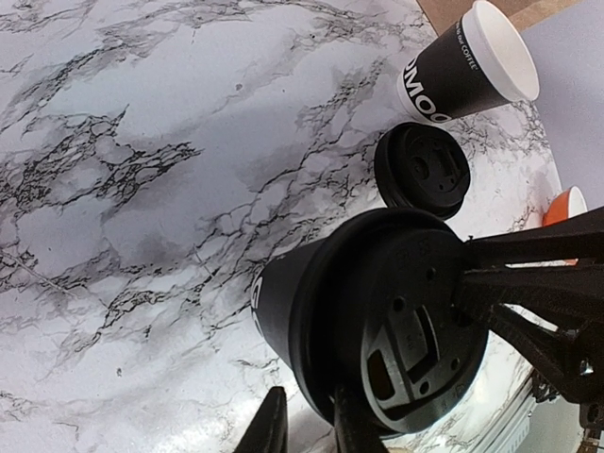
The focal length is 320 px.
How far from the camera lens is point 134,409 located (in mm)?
154

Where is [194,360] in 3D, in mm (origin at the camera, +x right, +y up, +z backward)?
(-68, -77, -175)

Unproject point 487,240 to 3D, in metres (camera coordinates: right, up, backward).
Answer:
(0.070, -0.003, -0.112)

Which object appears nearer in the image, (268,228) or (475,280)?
(475,280)

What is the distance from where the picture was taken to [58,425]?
13.0 centimetres

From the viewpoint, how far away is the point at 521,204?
0.36 metres

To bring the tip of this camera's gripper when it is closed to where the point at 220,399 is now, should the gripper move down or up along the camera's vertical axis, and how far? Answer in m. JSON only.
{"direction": "down", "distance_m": 0.053}

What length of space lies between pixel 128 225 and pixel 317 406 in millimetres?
145

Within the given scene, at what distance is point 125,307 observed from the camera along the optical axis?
0.527 ft

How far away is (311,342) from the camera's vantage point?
0.308 ft

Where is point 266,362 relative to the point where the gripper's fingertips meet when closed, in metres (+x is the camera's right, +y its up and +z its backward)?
(-0.028, -0.031, -0.101)

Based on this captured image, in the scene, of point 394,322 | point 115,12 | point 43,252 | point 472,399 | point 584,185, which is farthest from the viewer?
point 584,185

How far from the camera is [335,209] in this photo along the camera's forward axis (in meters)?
0.23

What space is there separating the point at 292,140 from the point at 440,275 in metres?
0.15

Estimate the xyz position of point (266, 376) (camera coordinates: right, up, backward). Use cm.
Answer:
(-2.7, -9.4, -19.3)

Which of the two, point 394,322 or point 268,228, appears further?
point 268,228

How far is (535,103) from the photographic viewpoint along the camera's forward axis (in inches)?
17.84

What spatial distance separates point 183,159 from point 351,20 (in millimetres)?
210

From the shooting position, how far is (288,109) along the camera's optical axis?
0.22 metres

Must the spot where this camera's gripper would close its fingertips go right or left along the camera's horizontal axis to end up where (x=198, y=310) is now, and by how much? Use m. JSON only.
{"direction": "left", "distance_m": 0.066}

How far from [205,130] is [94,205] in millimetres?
83

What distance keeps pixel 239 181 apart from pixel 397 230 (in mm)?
123

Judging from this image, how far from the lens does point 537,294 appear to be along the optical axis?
8.3cm

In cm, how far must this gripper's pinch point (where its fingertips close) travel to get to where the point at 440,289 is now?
5.7

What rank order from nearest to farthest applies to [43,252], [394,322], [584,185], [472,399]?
[394,322] → [43,252] → [472,399] → [584,185]

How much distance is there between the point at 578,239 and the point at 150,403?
232mm
